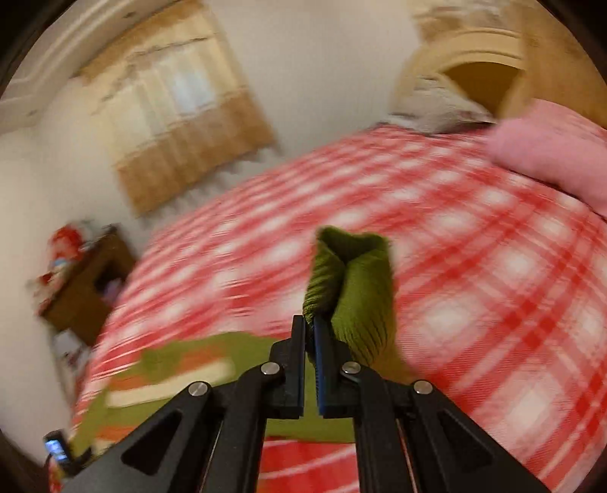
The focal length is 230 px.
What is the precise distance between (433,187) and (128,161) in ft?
7.521

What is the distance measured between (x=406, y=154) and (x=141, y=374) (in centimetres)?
102.7

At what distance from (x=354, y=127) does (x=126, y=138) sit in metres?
2.135

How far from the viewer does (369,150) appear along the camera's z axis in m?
0.920

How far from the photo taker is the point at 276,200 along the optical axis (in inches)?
32.31

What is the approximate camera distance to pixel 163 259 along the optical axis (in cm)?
82.7

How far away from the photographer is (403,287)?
0.326 meters

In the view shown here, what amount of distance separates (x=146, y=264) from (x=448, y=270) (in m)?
1.107

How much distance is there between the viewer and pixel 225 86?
1.458 metres

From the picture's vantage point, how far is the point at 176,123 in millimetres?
1503

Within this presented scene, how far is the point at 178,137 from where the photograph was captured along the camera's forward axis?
1.573 metres

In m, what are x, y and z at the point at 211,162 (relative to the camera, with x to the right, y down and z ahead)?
(-0.817, -0.851, 1.770)

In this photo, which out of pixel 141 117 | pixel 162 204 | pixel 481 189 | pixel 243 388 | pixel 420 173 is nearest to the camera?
pixel 243 388

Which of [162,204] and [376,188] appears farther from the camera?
[162,204]

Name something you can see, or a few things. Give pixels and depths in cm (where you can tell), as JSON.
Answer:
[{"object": "green knit sleeve cuff", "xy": [350, 280]}, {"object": "bedspread", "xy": [474, 303], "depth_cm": 25.2}]

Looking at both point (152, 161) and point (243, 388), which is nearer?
point (243, 388)

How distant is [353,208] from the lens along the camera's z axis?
0.560 metres

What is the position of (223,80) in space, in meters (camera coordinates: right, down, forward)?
(-0.688, -1.509, 1.423)
